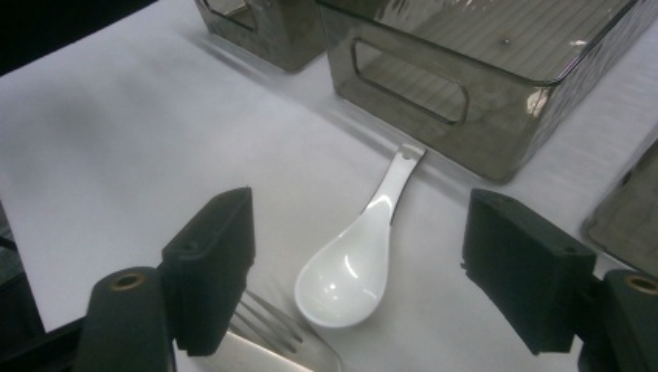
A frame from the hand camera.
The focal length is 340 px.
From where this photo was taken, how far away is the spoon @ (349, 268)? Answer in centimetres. 18.0 centimetres
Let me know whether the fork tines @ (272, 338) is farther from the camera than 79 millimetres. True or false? true
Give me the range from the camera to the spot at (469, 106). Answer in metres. 0.176 metres
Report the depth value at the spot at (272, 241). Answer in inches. 8.1 inches
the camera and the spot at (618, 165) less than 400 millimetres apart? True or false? true
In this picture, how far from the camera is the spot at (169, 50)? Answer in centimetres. 35.7 centimetres
